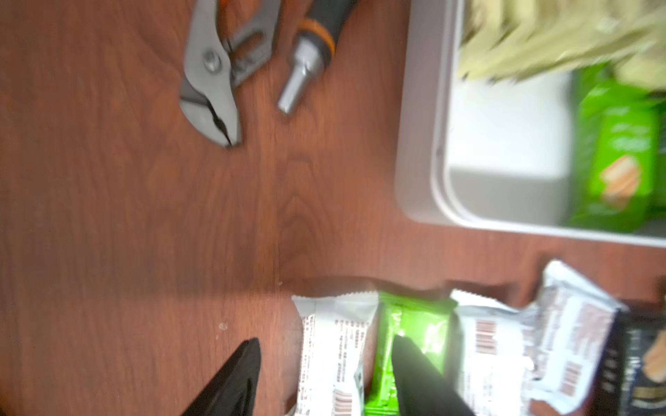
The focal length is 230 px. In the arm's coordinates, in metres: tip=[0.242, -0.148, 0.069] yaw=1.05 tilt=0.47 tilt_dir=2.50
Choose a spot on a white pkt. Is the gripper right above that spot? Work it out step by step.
White pkt: at (336, 318)
Where the gripper would land: (324, 298)
Offset right in the image ~ 0.007 m
Offset up in the image ~ -0.010 m
Image right, in the arm's axes = (cos(yaw), sin(yaw)) = (cos(1.05), sin(1.05)) = (0.498, 0.867)
Image up, in the arm's axes = (-sin(yaw), cos(yaw)) = (-0.867, 0.498)
Move = offset right * image right + offset up * image up = 0.007 * (0.498, 0.867) + (-0.010) * (-0.867, 0.498) = (0.012, 0.001) m
New position = tip + move = (0.242, -0.148) + (0.012, 0.001) = (0.254, -0.147) m
Length of the move = sqrt(0.012**2 + 0.001**2) = 0.012 m
Lined up (within 0.02 m)? 0.012 < 0.02, so yes
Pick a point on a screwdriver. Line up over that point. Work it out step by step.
Screwdriver: at (327, 16)
Where the gripper would land: (324, 298)
Offset right in the image ~ 0.002 m
Offset up in the image ~ 0.151 m
Image right, in the arm's axes = (cos(yaw), sin(yaw)) = (cos(1.05), sin(1.05)) = (0.498, 0.867)
Image up, in the arm's axes = (-sin(yaw), cos(yaw)) = (-0.867, 0.498)
Move = offset right * image right + offset up * image up = 0.002 * (0.498, 0.867) + 0.151 * (-0.867, 0.498) = (-0.130, 0.077) m
New position = tip + move = (0.242, -0.148) + (-0.130, 0.077) = (0.112, -0.071) m
Length of the move = sqrt((-0.130)**2 + 0.077**2) = 0.151 m
Already lined up (within 0.02 m)? 0.151 >= 0.02, so no
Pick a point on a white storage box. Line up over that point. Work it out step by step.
White storage box: at (486, 139)
Where the gripper would land: (324, 298)
Offset right in the image ~ 0.110 m
Offset up in the image ~ 0.095 m
Image right, in the arm's axes = (cos(yaw), sin(yaw)) = (cos(1.05), sin(1.05)) = (0.498, 0.867)
Image up, in the arm's axes = (-sin(yaw), cos(yaw)) = (-0.867, 0.498)
Move = offset right * image right + offset up * image up = 0.110 * (0.498, 0.867) + 0.095 * (-0.867, 0.498) = (-0.028, 0.143) m
New position = tip + move = (0.242, -0.148) + (-0.028, 0.143) = (0.214, -0.005) m
Length of the move = sqrt((-0.028)**2 + 0.143**2) = 0.146 m
Already lined up (within 0.02 m)? 0.146 >= 0.02, so no
